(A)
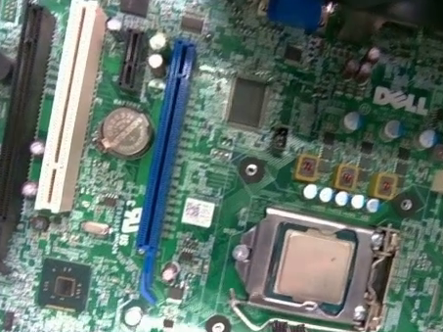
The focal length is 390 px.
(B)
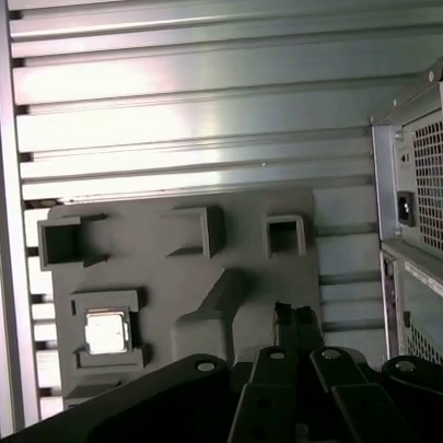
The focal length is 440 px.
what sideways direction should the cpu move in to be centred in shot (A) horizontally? Left
